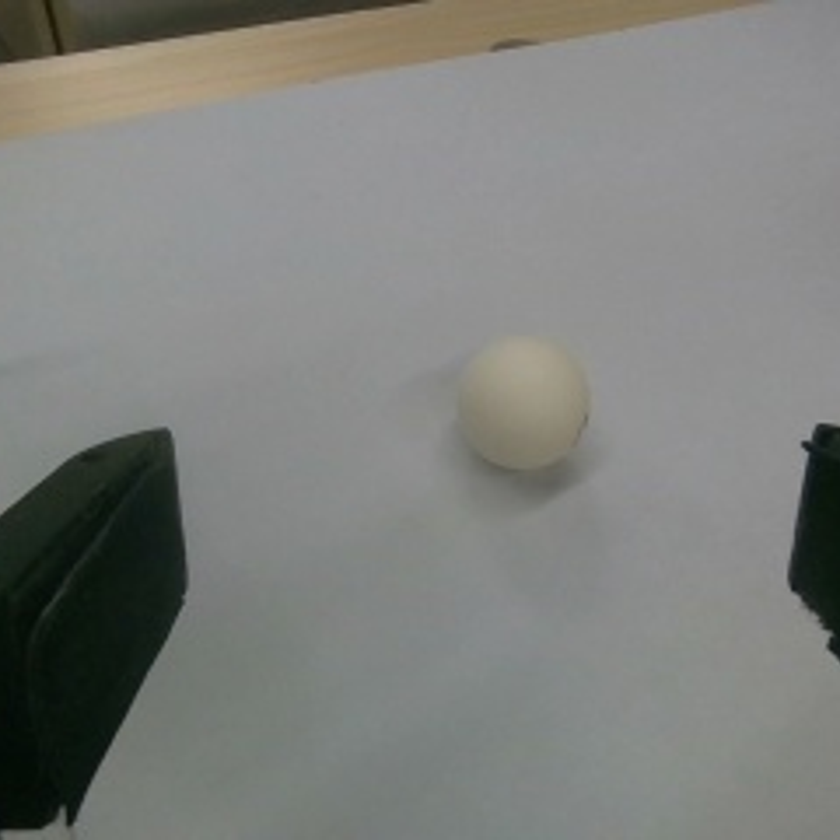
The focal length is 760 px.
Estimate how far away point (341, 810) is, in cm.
17.4
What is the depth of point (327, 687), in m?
0.191
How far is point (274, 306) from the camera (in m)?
0.270
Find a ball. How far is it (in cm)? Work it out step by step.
Position in the image: (519, 400)
Opposite edges: (456, 404), (589, 404)
Size in the image = 589 - 456 = 133 px
Actual size ~ 3.8 cm
Depth = focal length * actual size / size in the image = 760 * 3.8 / 133 = 21.7 cm
